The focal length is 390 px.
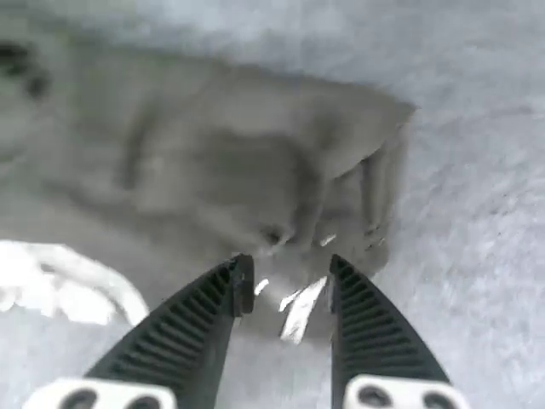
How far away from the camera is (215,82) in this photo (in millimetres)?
158

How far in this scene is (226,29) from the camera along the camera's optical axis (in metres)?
0.154

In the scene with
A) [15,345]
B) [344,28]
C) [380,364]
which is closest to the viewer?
[380,364]

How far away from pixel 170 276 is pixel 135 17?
0.356 feet

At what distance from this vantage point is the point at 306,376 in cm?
23.7

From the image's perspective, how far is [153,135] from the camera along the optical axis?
0.158 meters

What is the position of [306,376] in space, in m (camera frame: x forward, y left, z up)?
(0.237, -0.023, -0.107)

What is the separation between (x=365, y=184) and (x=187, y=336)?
0.335ft

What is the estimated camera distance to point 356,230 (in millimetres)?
166

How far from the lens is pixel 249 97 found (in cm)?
15.8

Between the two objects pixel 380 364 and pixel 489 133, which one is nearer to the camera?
pixel 380 364

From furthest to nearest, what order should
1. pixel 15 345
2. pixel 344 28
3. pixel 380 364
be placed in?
pixel 15 345
pixel 344 28
pixel 380 364

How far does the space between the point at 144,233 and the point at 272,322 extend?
7.9cm

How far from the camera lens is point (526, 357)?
0.724 ft

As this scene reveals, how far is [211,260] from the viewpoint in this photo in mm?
171

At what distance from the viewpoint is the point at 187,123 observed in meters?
0.156

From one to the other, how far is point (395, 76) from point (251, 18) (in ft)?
0.204

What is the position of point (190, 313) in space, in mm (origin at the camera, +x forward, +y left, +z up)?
(99, 20, -29)

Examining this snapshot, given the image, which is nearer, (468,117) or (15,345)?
(468,117)

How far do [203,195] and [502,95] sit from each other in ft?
0.428

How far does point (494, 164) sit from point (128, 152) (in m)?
0.159

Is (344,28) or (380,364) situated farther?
(344,28)

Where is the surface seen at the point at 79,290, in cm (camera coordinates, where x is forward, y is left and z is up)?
(18.6, 9.1, -4.3)
